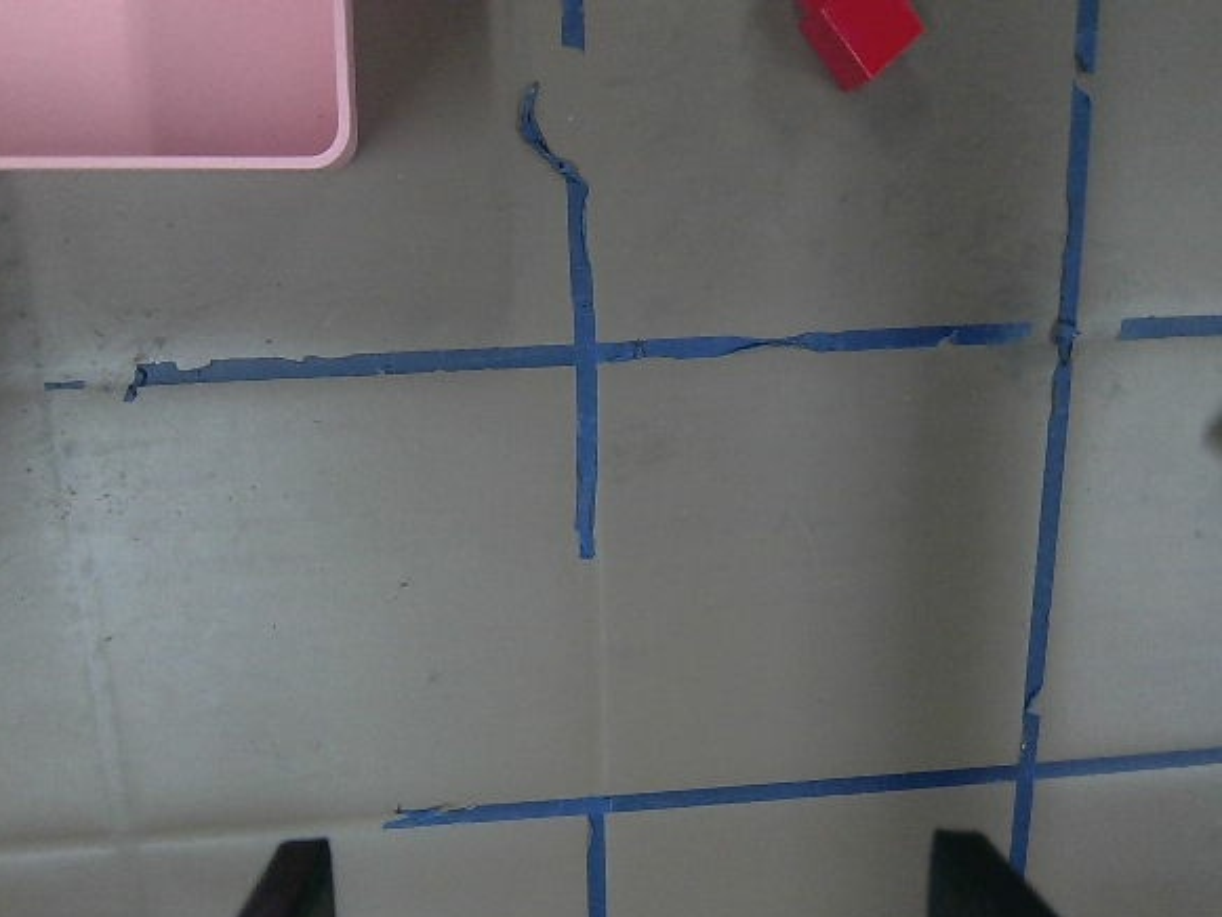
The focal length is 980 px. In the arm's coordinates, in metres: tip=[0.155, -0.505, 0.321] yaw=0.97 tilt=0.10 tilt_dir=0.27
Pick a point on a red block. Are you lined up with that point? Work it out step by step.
Red block: pixel (859, 36)
Where the gripper would land: (529, 508)
Gap right in the picture ≈ 0.146 m
Gap up in the picture ≈ 0.207 m
Picture right, in the arm's axes = (cos(yaw), sin(yaw)) = (cos(0.97), sin(0.97)) = (0.565, 0.825)
Picture up, in the arm's axes = (-sin(yaw), cos(yaw)) = (-0.825, 0.565)
Move = gap right · picture right + gap up · picture up = 0.146 · (0.565, 0.825) + 0.207 · (-0.825, 0.565) = (-0.088, 0.237) m
Goal = tip + move = (0.155, -0.505) + (-0.088, 0.237) = (0.067, -0.268) m
Distance to move = √((-0.088)² + 0.237²) = 0.253 m
Lined up (within 0.02 m)? 0.253 ≥ 0.02, so no
